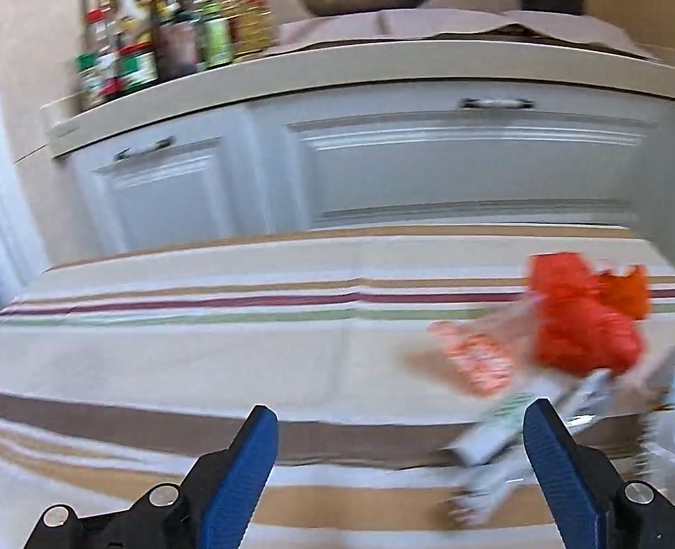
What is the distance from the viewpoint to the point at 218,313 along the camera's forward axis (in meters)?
0.322

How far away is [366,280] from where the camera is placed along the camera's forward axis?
0.332 metres

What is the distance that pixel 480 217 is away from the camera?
69.7 centimetres

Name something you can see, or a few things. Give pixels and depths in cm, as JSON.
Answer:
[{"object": "cream countertop", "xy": [395, 56], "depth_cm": 54.8}, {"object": "striped tablecloth", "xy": [126, 366], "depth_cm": 28.1}]

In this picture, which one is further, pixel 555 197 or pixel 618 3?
pixel 618 3

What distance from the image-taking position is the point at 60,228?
0.674 m

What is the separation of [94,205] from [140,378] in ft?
1.953

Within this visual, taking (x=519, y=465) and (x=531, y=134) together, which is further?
(x=531, y=134)

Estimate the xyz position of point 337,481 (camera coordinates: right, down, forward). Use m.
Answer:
(-0.003, 0.100, 0.183)

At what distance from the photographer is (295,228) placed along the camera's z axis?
0.739 m

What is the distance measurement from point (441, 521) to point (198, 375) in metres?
0.182

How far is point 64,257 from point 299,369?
0.682 m

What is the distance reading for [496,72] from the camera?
544mm

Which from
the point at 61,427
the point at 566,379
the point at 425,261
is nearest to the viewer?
the point at 566,379

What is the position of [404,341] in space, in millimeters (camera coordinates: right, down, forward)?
(44, 43, 265)

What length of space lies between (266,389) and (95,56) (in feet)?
2.385

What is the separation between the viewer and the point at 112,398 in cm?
25.3

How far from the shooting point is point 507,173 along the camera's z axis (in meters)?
0.647
